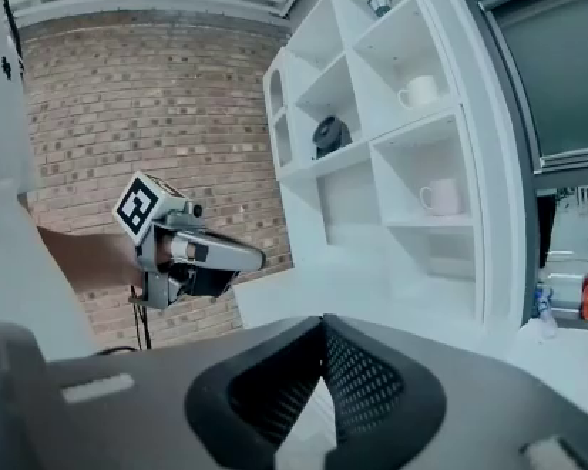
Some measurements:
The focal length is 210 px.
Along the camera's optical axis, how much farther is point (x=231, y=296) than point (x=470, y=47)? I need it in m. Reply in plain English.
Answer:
Depth difference is 0.868 metres.
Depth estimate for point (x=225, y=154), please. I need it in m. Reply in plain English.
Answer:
That's 1.198 metres.
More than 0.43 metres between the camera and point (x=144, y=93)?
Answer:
yep
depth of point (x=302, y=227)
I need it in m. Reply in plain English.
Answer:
I'd say 1.274 metres.
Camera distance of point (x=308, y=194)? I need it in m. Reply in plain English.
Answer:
Close to 1.283 metres.
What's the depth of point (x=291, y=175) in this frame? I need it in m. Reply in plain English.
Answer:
Estimated at 1.093 metres.
